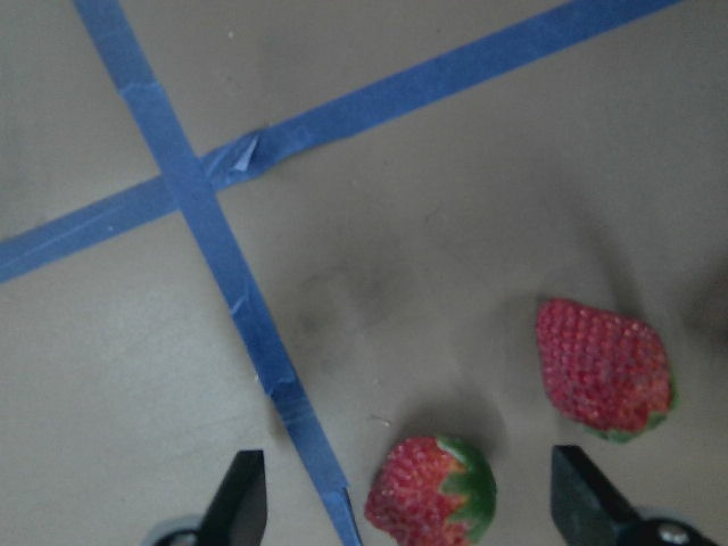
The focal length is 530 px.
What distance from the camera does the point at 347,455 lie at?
6.35 inches

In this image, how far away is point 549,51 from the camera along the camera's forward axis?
13.2 centimetres

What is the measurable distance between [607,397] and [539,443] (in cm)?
4.0

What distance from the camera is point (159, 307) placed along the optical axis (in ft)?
0.48

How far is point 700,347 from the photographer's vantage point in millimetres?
155

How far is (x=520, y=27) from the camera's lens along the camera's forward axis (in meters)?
0.13

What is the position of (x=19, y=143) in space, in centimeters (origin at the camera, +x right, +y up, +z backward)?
(-8.8, 3.4, -13.4)

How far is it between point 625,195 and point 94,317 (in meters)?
0.15

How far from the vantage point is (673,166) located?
0.460 feet

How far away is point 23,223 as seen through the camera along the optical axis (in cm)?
14.0

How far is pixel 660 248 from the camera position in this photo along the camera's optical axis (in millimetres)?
147

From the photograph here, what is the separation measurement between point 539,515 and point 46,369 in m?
0.16

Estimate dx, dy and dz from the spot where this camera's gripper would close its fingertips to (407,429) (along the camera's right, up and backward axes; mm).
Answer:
(1, 11, 1)

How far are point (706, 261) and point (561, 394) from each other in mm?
58

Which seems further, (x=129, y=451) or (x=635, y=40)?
(x=129, y=451)

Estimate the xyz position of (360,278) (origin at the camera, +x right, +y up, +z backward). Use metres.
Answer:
(-0.002, -0.001, -0.146)

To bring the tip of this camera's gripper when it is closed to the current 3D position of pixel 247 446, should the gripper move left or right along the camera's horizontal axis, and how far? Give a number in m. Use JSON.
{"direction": "left", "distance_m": 0.048}

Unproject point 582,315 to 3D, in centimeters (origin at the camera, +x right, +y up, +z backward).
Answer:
(5.7, -1.1, -13.8)

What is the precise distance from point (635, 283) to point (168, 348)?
134 millimetres

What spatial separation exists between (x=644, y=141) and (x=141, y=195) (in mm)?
133

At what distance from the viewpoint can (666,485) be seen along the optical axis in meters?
0.17

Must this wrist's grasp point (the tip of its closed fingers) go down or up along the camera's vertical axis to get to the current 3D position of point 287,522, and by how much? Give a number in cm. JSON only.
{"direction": "down", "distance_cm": 2.1}

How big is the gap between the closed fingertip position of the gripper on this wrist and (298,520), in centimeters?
3.9

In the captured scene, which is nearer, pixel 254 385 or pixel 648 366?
pixel 648 366

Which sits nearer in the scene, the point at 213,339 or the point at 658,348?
the point at 658,348
